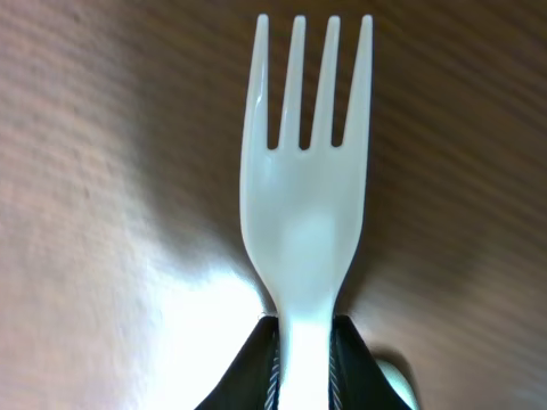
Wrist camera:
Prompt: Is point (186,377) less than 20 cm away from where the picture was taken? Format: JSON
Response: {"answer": true}

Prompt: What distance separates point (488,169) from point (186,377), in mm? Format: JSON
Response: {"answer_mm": 102}

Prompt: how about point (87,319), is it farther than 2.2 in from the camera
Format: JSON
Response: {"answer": true}

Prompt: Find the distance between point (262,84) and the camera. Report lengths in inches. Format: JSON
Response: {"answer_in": 2.9}

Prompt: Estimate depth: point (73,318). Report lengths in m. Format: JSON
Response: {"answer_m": 0.105}

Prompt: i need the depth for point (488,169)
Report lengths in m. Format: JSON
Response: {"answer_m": 0.081}

